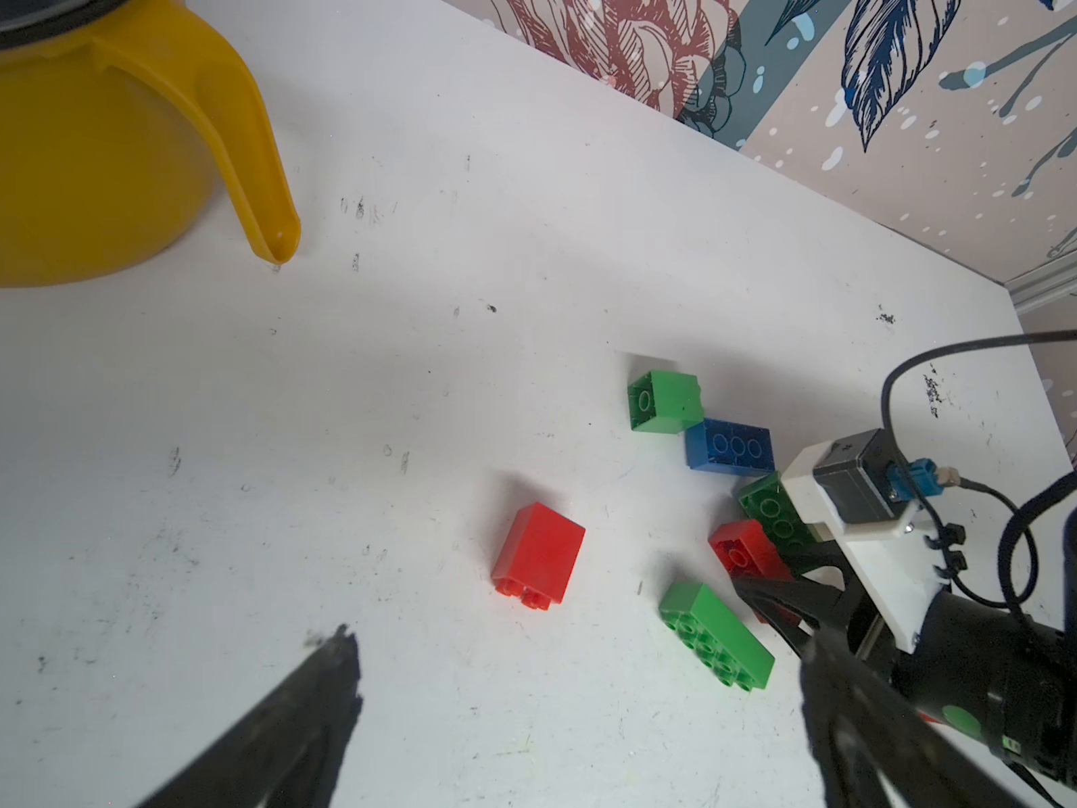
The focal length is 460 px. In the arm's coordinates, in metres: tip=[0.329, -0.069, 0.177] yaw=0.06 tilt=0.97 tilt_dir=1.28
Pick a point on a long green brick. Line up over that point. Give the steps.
Long green brick: pixel (708, 627)
Spot straight below the gripper: (434, 631)
Gap right in the image ≈ 0.146 m
Gap up in the image ≈ 0.000 m
Image right, in the arm's axes = (cos(yaw), sin(yaw)) = (cos(0.06), sin(0.06)) = (0.998, 0.060)
Image up, in the arm's axes = (-sin(yaw), cos(yaw)) = (-0.060, 0.998)
Move = gap right * image right + gap up * image up = 0.146 * (0.998, 0.060) + 0.000 * (-0.060, 0.998) = (0.146, 0.009) m
Target = tip + move = (0.329, -0.069) + (0.146, 0.009) = (0.475, -0.060) m
Distance to move = sqrt(0.146^2 + 0.009^2) = 0.146 m
Already lined up (within 0.02 m)? 0.146 >= 0.02, so no
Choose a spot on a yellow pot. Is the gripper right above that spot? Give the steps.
Yellow pot: pixel (94, 103)
Spot straight below the gripper: (434, 631)
Gap right in the image ≈ -0.146 m
Gap up in the image ≈ 0.153 m
Image right, in the arm's axes = (cos(yaw), sin(yaw)) = (cos(0.06), sin(0.06)) = (0.998, 0.060)
Image up, in the arm's axes = (-sin(yaw), cos(yaw)) = (-0.060, 0.998)
Move = gap right * image right + gap up * image up = -0.146 * (0.998, 0.060) + 0.153 * (-0.060, 0.998) = (-0.155, 0.144) m
Target = tip + move = (0.329, -0.069) + (-0.155, 0.144) = (0.174, 0.075) m
Distance to move = sqrt((-0.155)^2 + 0.144^2) = 0.212 m
Lined up (within 0.02 m)? 0.212 >= 0.02, so no
